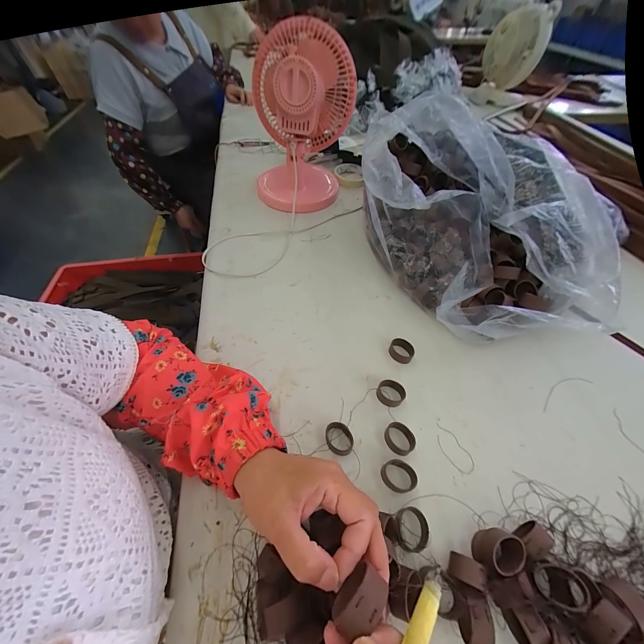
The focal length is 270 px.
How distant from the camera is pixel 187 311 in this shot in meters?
0.915

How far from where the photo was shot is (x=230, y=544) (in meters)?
0.263

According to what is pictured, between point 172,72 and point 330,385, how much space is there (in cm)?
98.2

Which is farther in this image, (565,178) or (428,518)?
(565,178)

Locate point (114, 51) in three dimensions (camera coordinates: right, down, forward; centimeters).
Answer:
(-50.2, -65.5, 65.7)

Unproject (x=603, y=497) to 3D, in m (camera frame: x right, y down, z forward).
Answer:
(0.303, 0.189, 0.293)

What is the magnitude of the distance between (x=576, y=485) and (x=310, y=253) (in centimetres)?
49.6

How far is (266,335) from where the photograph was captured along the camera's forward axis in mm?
412

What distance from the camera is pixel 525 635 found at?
0.218 m

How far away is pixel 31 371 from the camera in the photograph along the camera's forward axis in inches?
7.19

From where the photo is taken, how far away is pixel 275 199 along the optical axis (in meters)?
0.609

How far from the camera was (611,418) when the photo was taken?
34.5cm

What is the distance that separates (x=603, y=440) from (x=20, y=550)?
1.760ft

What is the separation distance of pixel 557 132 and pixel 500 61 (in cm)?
34.9

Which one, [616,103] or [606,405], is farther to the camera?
[616,103]

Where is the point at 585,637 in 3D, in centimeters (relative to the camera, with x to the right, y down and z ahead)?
(21.2, 25.5, 22.0)

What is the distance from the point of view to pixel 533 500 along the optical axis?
0.956 feet

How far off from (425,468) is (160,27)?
104.9cm

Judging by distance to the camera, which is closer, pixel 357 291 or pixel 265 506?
pixel 265 506

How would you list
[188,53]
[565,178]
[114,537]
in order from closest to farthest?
[114,537] → [565,178] → [188,53]

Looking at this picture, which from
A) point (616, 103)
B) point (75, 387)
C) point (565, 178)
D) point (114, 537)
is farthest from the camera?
point (616, 103)

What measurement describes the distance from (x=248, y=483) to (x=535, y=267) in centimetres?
43.4

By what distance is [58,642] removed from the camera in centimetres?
14.5
